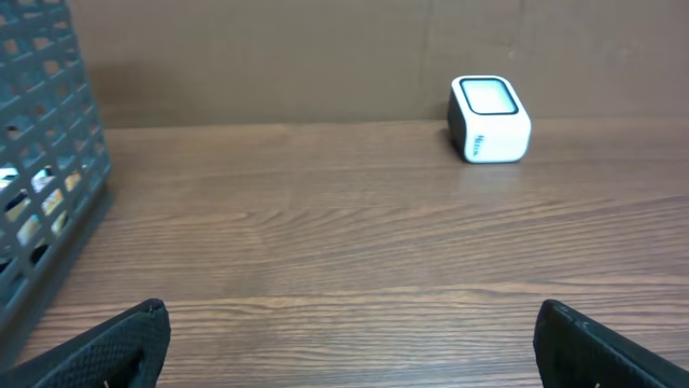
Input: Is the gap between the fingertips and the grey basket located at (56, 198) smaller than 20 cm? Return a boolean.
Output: False
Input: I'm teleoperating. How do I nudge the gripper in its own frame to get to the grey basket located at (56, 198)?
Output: 24.9 cm left; 6.2 cm down; 19.5 cm forward
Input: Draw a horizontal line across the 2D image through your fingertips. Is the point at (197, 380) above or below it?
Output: Below
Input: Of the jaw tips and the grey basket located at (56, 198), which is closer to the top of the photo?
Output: The grey basket located at (56, 198)
